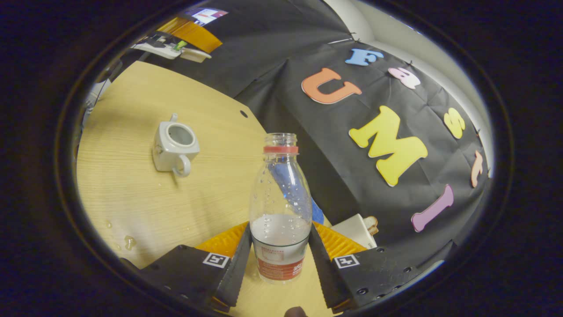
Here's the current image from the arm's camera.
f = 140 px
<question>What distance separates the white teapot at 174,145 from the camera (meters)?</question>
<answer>0.151 meters.</answer>
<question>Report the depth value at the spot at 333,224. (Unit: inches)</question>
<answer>23.8 inches.</answer>
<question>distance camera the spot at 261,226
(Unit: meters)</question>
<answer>0.104 meters.</answer>
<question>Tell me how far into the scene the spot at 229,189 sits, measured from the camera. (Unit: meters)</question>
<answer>0.294 meters.</answer>
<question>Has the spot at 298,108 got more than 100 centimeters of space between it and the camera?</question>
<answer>No.</answer>
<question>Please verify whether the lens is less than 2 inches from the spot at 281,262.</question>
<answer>No.</answer>
